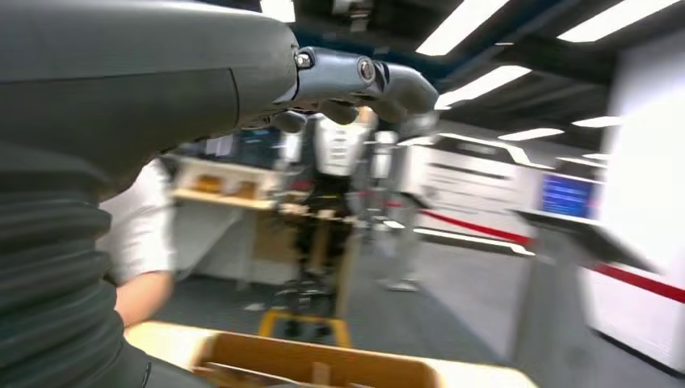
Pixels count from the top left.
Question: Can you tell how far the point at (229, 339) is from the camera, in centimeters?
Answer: About 29.6 centimeters

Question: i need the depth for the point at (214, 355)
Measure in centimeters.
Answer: About 29.2 centimeters

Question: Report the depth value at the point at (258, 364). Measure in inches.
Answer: About 11.7 inches

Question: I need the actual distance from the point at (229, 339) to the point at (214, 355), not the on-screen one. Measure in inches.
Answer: About 0.6 inches

